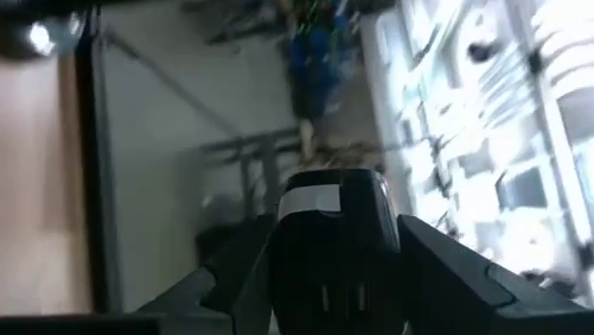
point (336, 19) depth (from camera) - 4.11 metres.
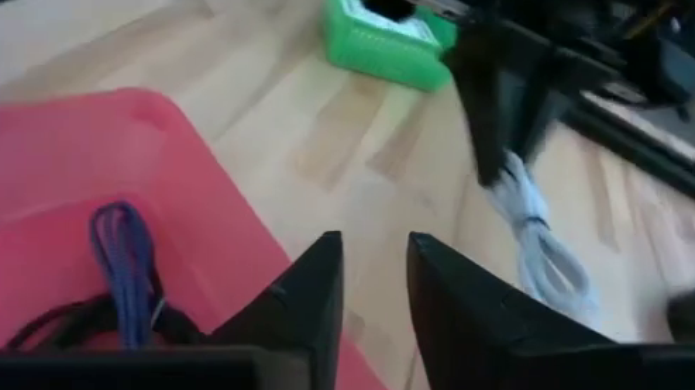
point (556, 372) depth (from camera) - 0.05 metres.
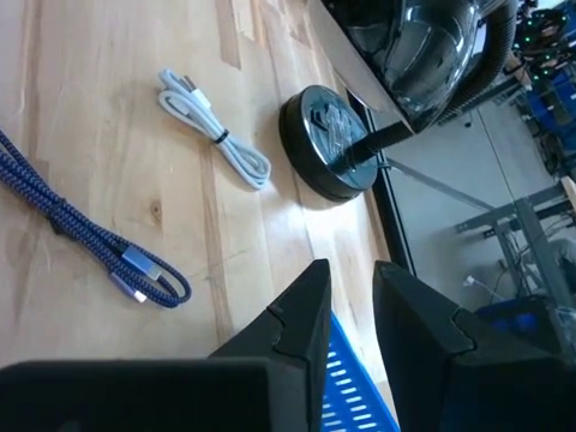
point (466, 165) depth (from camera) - 3.54 metres.
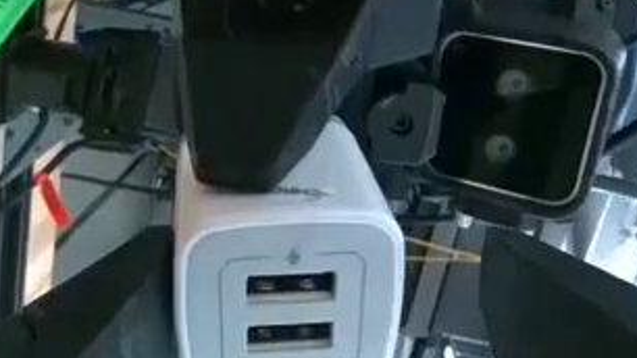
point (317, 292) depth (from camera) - 0.09 metres.
